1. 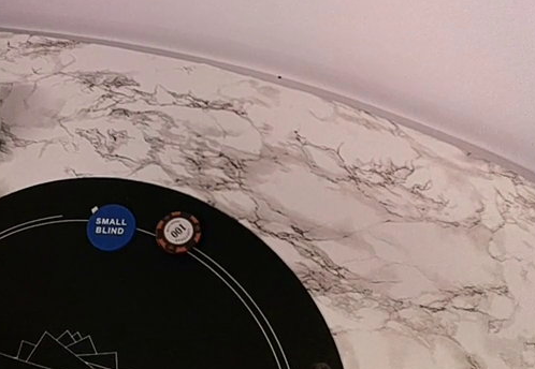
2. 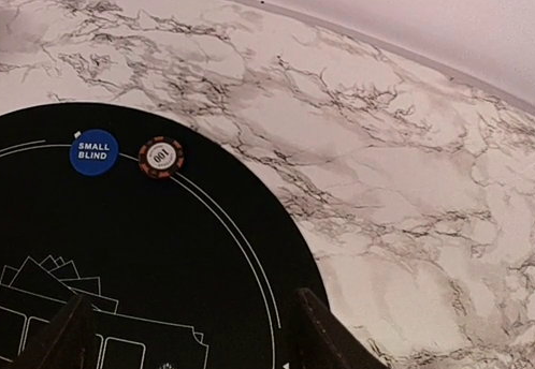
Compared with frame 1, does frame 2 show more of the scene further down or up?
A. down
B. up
A.
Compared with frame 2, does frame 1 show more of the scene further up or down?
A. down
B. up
B.
